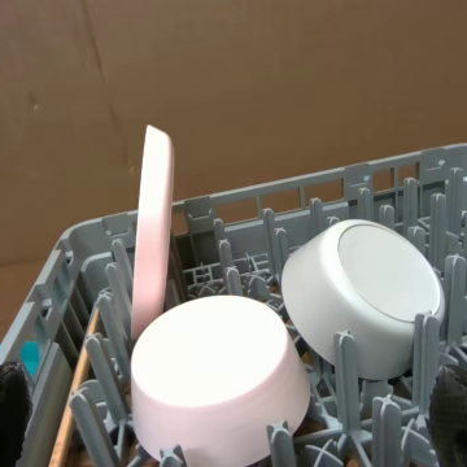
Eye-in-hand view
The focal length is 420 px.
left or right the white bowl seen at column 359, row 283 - Right
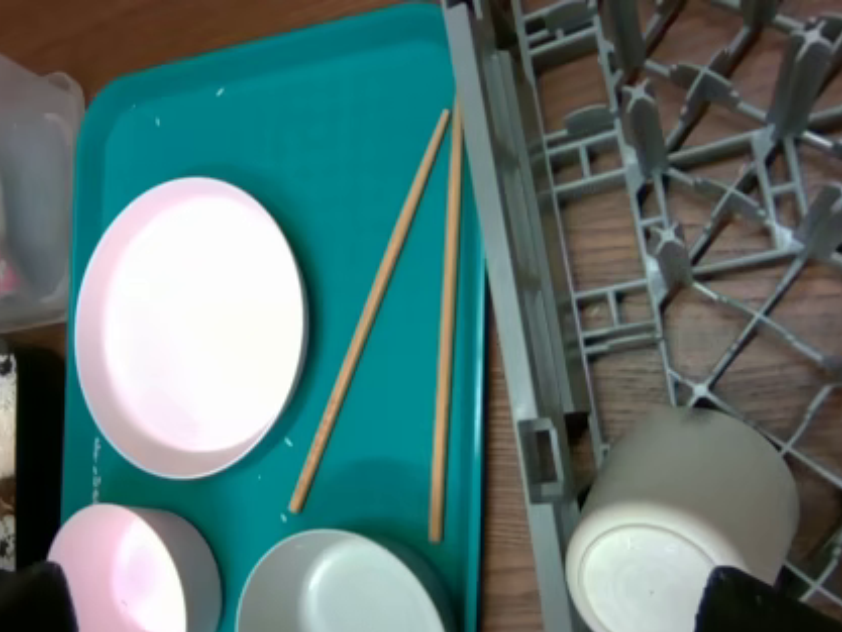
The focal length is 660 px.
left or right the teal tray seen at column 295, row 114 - Left
